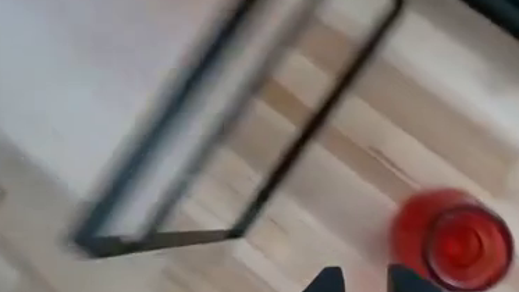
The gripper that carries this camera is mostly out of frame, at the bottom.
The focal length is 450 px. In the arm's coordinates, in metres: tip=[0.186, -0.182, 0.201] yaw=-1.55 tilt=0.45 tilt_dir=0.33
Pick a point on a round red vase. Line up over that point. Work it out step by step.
Round red vase: at (450, 235)
Going straight down, the gripper lands at: (378, 253)
Error right in the picture ~ 0.038 m
Error up in the picture ~ 0.012 m
Picture right, in the arm's axes = (cos(yaw), sin(yaw)) = (cos(-1.55), sin(-1.55)) = (0.021, -1.000)
Picture up, in the arm's axes = (-sin(yaw), cos(yaw)) = (1.000, 0.021)
Move = error right * picture right + error up * picture up = 0.038 * (0.021, -1.000) + 0.012 * (1.000, 0.021) = (0.013, -0.038) m
Target = tip + move = (0.186, -0.182) + (0.013, -0.038) = (0.199, -0.220) m
Length of the move = sqrt(0.013**2 + (-0.038)**2) = 0.040 m
Lined up before the move (within 0.02 m)? 0.040 >= 0.02, so no
